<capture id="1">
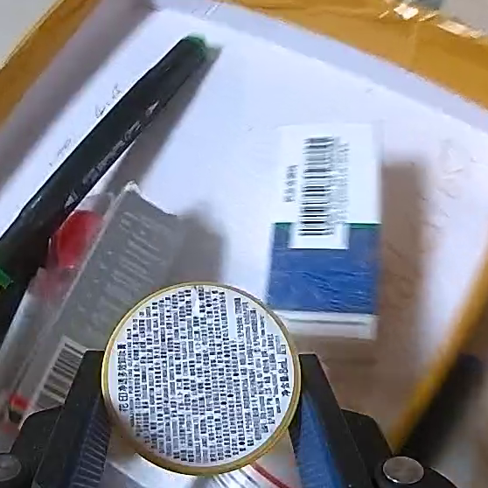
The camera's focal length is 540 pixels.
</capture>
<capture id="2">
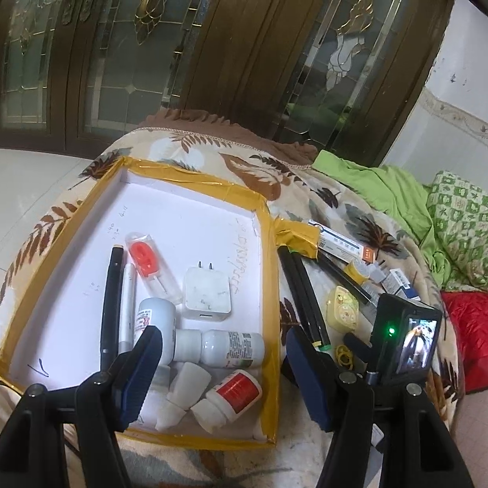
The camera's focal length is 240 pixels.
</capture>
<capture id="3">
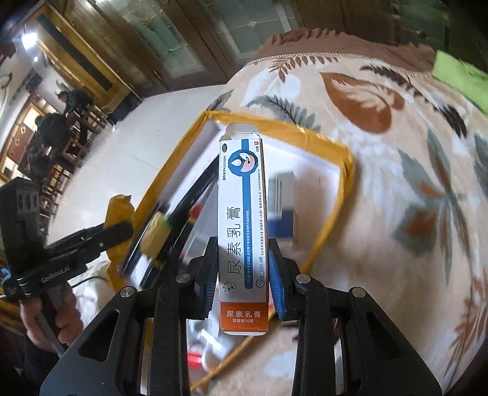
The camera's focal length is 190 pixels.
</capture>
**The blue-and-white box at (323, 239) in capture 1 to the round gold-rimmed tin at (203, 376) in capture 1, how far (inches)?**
2.8

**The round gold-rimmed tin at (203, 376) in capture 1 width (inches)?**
1.6

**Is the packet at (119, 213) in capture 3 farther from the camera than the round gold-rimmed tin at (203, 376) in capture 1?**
Yes

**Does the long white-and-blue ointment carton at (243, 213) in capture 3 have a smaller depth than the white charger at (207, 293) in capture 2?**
Yes

